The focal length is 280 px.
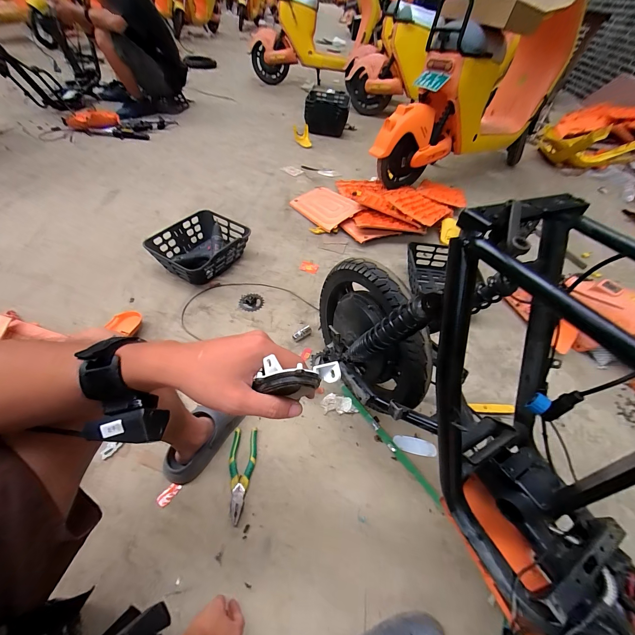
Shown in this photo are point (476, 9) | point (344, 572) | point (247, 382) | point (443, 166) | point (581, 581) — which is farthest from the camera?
point (443, 166)

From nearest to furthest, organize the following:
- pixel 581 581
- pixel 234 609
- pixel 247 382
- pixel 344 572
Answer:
pixel 247 382 → pixel 581 581 → pixel 234 609 → pixel 344 572

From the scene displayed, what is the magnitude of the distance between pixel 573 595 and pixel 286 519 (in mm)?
485

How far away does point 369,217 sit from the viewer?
137.3 centimetres

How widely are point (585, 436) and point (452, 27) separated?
1.676 metres

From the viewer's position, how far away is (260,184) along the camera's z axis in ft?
5.068

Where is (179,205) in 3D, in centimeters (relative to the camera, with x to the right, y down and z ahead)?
(-68.2, -55.4, 140.5)

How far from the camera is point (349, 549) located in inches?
23.64

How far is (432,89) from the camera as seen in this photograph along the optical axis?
1407mm

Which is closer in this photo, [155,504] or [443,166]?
[155,504]

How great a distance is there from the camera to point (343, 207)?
141.8 centimetres

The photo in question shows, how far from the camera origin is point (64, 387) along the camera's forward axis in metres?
0.255

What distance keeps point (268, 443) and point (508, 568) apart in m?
0.510

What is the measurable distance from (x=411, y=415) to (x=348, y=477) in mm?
275

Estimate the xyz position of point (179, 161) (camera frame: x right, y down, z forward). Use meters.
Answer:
(-0.833, -0.944, 1.711)

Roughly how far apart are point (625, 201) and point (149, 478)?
3.035 metres

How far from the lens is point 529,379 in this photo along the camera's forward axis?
0.482m

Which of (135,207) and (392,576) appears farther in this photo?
(135,207)

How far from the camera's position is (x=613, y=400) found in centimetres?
91.1

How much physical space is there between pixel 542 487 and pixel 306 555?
463 millimetres

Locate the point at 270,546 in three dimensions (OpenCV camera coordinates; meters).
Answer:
(-0.099, 0.479, 0.592)

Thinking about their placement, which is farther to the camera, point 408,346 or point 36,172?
point 36,172

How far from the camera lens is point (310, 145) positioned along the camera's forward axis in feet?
6.573
